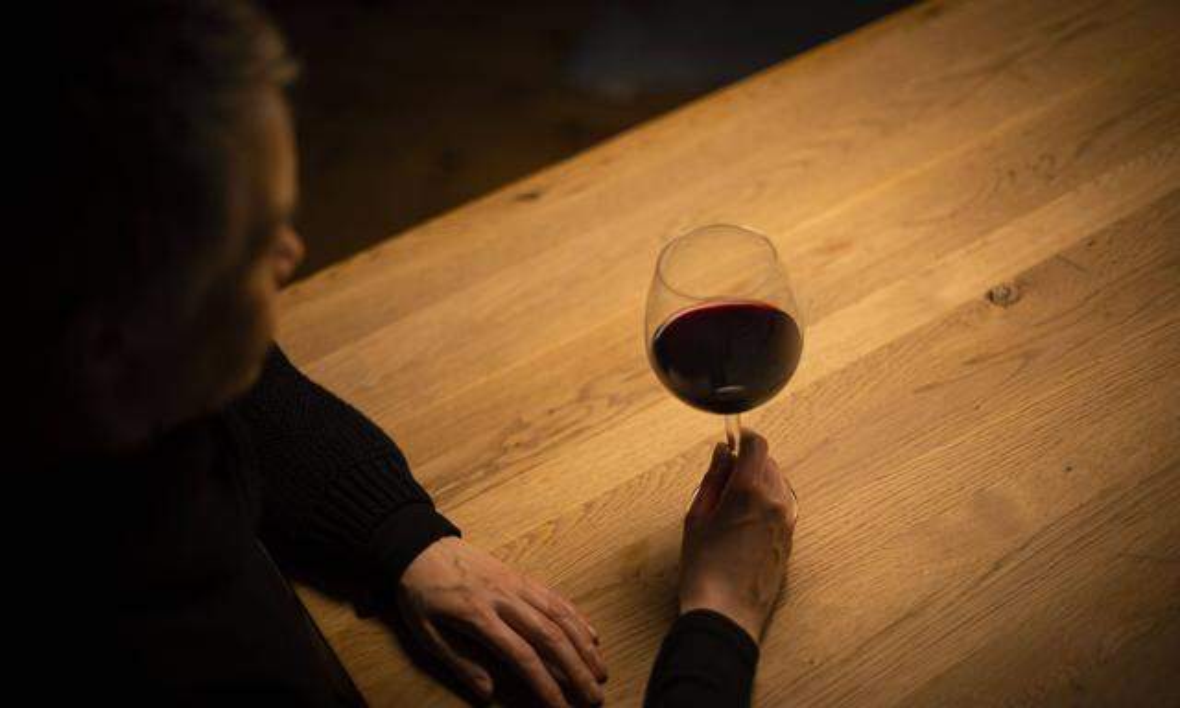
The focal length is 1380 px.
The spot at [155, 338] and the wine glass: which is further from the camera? wine glass
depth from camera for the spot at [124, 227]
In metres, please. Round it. 0.67
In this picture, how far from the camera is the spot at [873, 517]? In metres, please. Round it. 0.92
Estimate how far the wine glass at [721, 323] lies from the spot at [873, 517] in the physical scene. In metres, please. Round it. 0.17
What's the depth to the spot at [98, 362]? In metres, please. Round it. 0.70
